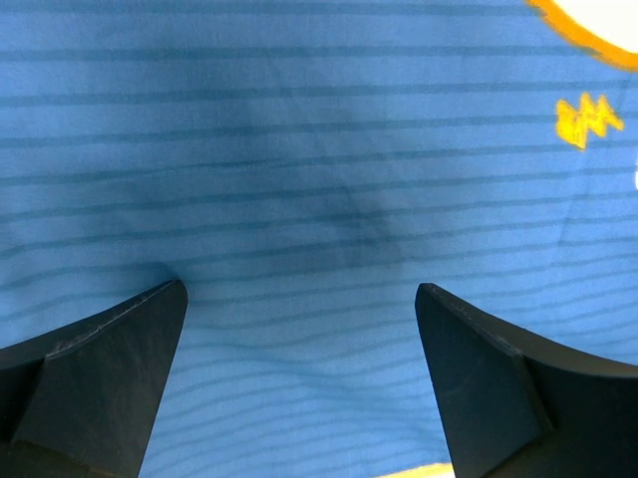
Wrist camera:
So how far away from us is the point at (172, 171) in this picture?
Approx. 0.131 meters.
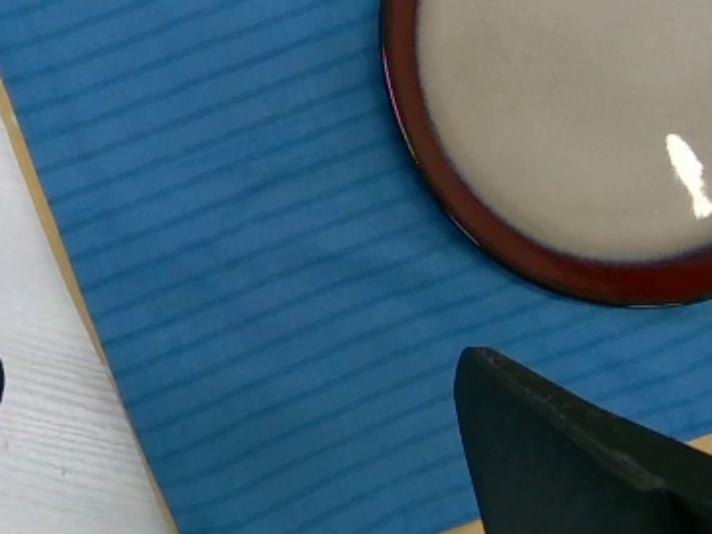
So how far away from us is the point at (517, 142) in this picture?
Approx. 0.305 meters.
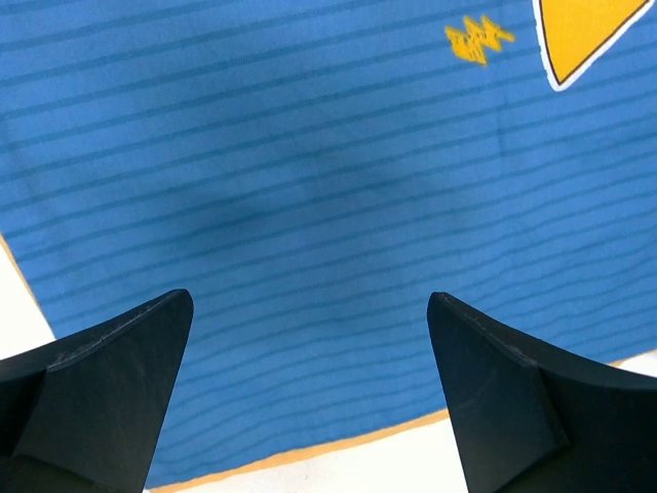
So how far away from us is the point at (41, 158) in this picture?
Approx. 0.169 meters.
